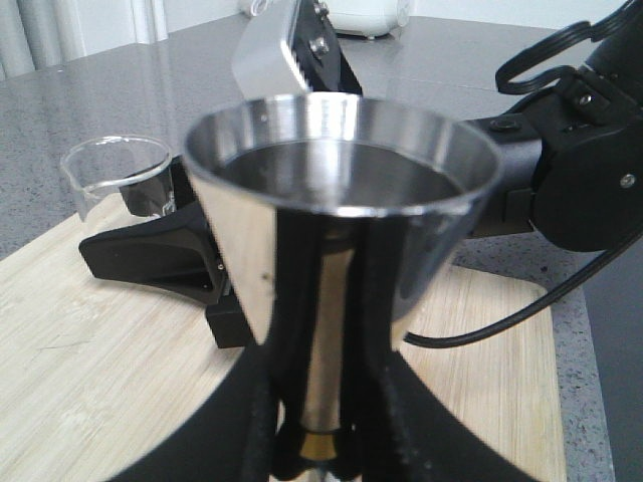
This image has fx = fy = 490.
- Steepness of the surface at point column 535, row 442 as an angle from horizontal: 2°
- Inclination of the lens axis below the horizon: 34°
